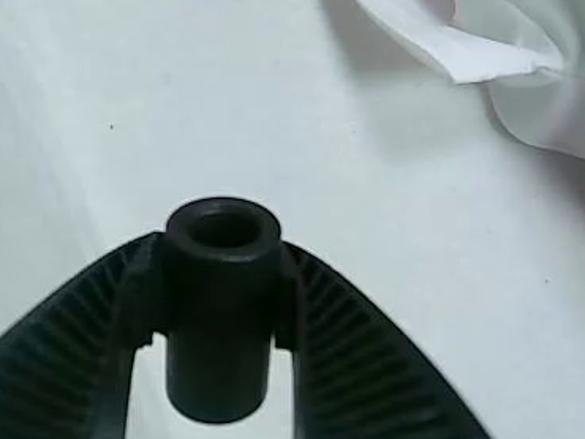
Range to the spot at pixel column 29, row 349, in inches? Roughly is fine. 4 in
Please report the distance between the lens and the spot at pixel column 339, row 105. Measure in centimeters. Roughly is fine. 26 cm
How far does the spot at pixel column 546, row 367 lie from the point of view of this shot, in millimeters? 279 mm
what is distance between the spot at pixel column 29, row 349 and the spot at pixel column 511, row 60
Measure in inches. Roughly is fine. 8 in
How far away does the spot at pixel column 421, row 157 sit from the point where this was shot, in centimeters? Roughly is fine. 27 cm
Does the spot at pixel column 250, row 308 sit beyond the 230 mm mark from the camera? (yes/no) No
